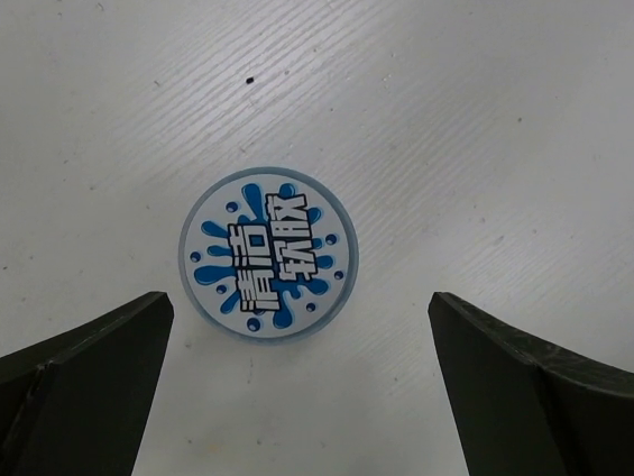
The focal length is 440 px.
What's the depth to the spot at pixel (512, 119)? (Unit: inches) 9.1
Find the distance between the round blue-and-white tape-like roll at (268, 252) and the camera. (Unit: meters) 0.155
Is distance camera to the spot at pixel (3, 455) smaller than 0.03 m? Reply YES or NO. NO
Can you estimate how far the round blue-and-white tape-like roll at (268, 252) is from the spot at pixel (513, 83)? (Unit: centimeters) 16.5
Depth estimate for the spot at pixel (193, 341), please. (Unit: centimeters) 22.0
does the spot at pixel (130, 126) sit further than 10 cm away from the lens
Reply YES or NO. YES
